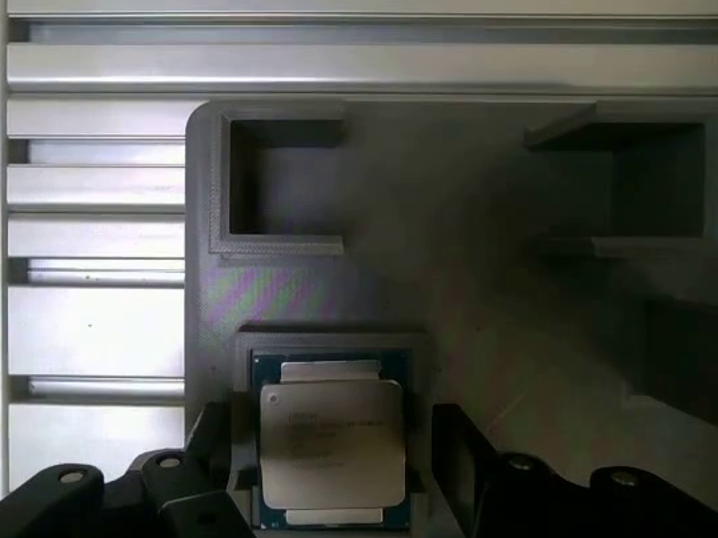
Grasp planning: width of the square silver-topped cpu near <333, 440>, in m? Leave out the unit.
0.042
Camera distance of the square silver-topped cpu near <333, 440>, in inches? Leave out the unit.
5.9
